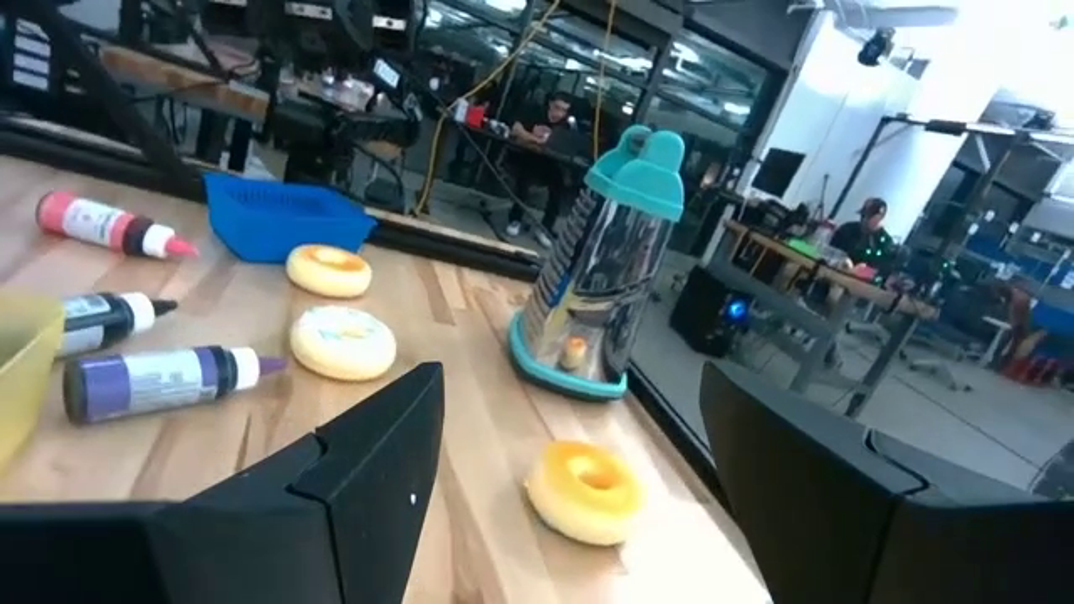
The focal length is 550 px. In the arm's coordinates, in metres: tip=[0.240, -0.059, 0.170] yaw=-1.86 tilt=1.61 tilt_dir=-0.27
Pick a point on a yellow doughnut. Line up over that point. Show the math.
Yellow doughnut: at (583, 487)
Spot straight below the gripper: below the picture
Offset right in the picture: about 0.076 m
Offset up in the picture: about 0.201 m
Picture right, in the arm's axes = (cos(yaw), sin(yaw)) = (cos(-1.86), sin(-1.86)) = (-0.285, -0.958)
Picture up, in the arm's axes = (-sin(yaw), cos(yaw)) = (0.958, -0.285)
Move = offset right * picture right + offset up * picture up = 0.076 * (-0.285, -0.958) + 0.201 * (0.958, -0.285) = (0.171, -0.130) m
New position = tip + move = (0.240, -0.059) + (0.171, -0.130) = (0.411, -0.189) m
Length of the move = sqrt(0.171^2 + (-0.130)^2) = 0.215 m
Lined up to begin with (within 0.02 m)? 0.215 >= 0.02, so no
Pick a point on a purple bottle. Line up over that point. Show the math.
Purple bottle: at (125, 385)
Spot straight below the gripper: below the picture
Offset right in the picture: about -0.195 m
Offset up in the picture: about 0.166 m
Picture right, in the arm's axes = (cos(yaw), sin(yaw)) = (cos(-1.86), sin(-1.86)) = (-0.285, -0.958)
Picture up, in the arm's axes = (-sin(yaw), cos(yaw)) = (0.958, -0.285)
Move = offset right * picture right + offset up * picture up = -0.195 * (-0.285, -0.958) + 0.166 * (0.958, -0.285) = (0.215, 0.140) m
New position = tip + move = (0.240, -0.059) + (0.215, 0.140) = (0.455, 0.081) m
Length of the move = sqrt(0.215^2 + 0.140^2) = 0.257 m
Lined up to begin with (within 0.02 m)? 0.257 >= 0.02, so no
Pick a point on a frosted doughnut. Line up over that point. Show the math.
Frosted doughnut: at (341, 341)
Spot straight below the gripper: below the picture
Offset right in the picture: about -0.114 m
Offset up in the picture: about 0.285 m
Picture right, in the arm's axes = (cos(yaw), sin(yaw)) = (cos(-1.86), sin(-1.86)) = (-0.285, -0.958)
Picture up, in the arm's axes = (-sin(yaw), cos(yaw)) = (0.958, -0.285)
Move = offset right * picture right + offset up * picture up = -0.114 * (-0.285, -0.958) + 0.285 * (0.958, -0.285) = (0.306, 0.028) m
New position = tip + move = (0.240, -0.059) + (0.306, 0.028) = (0.546, -0.031) m
Length of the move = sqrt(0.306^2 + 0.028^2) = 0.307 m
Lined up to begin with (within 0.02 m)? 0.307 >= 0.02, so no
